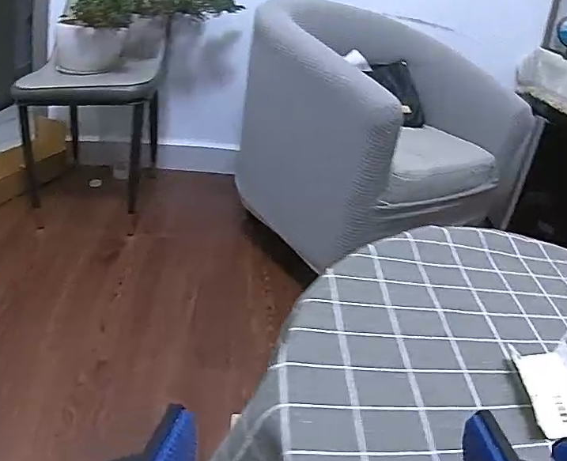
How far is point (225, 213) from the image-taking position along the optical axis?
1526mm

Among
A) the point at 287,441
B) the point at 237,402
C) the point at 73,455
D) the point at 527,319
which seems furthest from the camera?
the point at 237,402

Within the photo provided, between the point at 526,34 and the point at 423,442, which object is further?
the point at 526,34

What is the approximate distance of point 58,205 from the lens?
1466mm

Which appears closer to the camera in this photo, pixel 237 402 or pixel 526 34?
pixel 237 402

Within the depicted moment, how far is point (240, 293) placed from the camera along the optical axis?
3.890 ft

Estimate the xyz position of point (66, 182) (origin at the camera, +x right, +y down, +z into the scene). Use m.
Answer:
(-0.775, -0.188, 1.615)

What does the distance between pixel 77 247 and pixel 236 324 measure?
531mm

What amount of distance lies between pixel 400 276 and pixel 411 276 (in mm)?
10

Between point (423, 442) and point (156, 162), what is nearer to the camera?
point (423, 442)

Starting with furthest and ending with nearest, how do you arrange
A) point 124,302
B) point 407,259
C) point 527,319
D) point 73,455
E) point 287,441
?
point 124,302 > point 73,455 > point 407,259 > point 527,319 > point 287,441

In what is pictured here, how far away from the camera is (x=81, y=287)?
112.8 cm

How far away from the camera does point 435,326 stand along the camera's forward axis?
33.6 cm

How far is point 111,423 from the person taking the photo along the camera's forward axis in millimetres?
800

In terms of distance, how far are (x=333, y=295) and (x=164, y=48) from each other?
1302 mm

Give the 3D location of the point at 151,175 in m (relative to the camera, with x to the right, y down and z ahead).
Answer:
(-0.476, -0.203, 1.707)

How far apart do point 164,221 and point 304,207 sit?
524 mm

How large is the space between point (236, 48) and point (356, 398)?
1512 mm

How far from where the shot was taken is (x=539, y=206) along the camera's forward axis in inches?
62.66

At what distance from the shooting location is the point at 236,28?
154.6 cm

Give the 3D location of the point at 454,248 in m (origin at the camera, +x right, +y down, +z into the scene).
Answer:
(0.159, 0.015, 0.436)

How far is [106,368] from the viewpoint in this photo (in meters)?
0.914

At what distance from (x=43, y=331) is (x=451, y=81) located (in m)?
1.303
